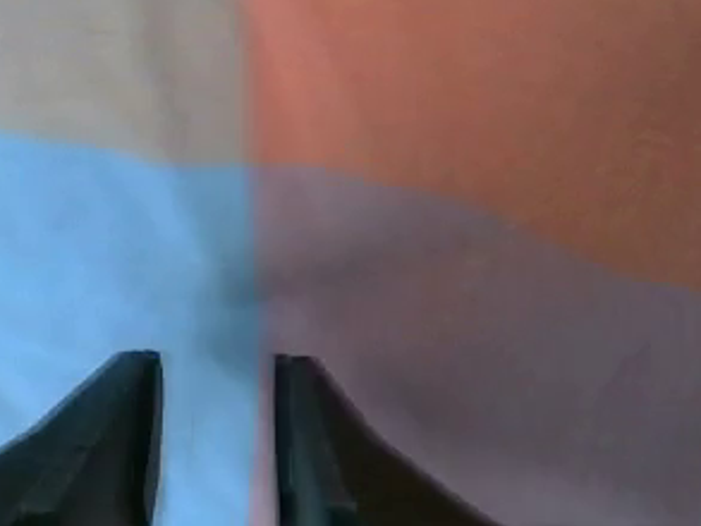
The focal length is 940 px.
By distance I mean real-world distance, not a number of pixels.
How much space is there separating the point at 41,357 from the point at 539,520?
0.301 feet

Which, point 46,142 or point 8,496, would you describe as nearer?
point 8,496

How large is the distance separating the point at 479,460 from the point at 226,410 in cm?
4.4

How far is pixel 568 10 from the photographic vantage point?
0.382 feet

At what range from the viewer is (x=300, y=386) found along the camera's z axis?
130 millimetres

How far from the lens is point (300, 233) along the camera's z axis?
143 millimetres

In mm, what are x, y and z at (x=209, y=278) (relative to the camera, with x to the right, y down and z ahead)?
(-23, 3, 152)

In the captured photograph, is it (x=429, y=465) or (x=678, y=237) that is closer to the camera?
(x=678, y=237)

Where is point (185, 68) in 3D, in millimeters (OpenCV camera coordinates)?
(-24, -28, 134)

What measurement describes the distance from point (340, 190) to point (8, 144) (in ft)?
0.182

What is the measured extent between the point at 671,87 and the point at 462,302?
1.67 inches

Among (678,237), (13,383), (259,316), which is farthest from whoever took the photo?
(13,383)

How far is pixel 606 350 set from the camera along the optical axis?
13.8 centimetres

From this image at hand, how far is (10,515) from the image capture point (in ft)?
0.266

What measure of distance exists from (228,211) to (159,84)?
0.022m

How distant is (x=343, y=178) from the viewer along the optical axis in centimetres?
13.7

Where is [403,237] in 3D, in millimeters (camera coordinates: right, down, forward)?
(7, -4, 139)

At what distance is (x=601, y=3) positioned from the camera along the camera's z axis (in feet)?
0.377

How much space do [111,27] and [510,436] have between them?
87 millimetres

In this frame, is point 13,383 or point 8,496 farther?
point 13,383

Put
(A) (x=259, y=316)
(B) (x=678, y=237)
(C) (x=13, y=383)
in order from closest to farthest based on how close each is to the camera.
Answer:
(B) (x=678, y=237) → (A) (x=259, y=316) → (C) (x=13, y=383)

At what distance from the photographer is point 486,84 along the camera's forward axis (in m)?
0.124

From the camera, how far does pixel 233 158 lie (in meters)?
0.140
